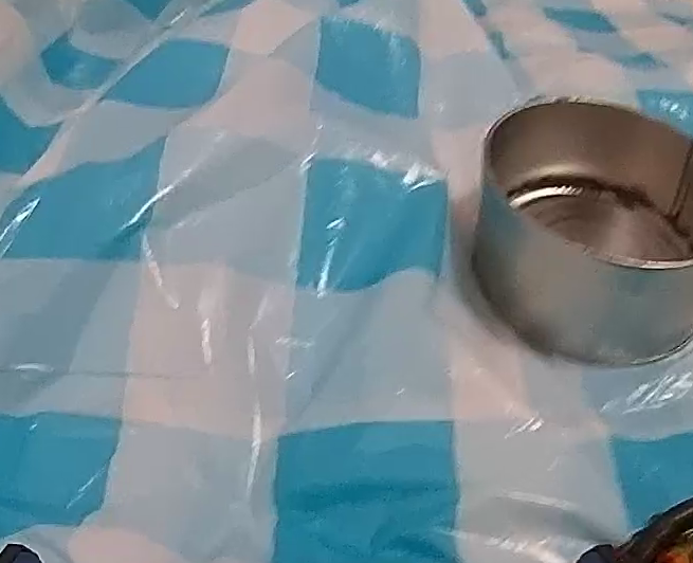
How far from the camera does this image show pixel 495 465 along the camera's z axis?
17.6 cm

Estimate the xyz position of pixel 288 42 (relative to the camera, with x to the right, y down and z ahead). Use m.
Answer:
(-0.026, -0.113, 0.292)

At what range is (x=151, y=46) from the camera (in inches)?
12.45

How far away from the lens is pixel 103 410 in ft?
0.646

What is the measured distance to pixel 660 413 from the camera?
0.194 m

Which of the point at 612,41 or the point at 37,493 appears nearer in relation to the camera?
the point at 37,493

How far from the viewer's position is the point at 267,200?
0.235 metres

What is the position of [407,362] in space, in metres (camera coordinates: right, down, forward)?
(0.019, 0.025, 0.200)

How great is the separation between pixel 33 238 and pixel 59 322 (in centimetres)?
3.0

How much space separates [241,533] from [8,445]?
8.5 centimetres

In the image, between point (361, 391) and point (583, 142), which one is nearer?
point (361, 391)

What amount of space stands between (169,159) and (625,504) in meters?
0.188

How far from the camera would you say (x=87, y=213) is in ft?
0.695

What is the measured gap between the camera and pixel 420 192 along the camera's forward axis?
0.817 feet

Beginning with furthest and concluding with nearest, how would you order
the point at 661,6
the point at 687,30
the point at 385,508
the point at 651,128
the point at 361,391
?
1. the point at 661,6
2. the point at 687,30
3. the point at 651,128
4. the point at 361,391
5. the point at 385,508

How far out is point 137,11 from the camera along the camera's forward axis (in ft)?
1.442

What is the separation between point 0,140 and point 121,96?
85 millimetres

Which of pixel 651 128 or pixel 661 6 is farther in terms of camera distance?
pixel 661 6

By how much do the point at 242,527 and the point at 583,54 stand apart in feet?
1.127

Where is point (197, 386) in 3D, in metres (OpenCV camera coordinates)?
(-0.048, 0.033, 0.203)

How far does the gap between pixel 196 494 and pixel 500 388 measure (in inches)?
3.84

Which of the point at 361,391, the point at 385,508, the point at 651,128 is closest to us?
the point at 385,508

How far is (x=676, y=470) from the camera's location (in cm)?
17.6
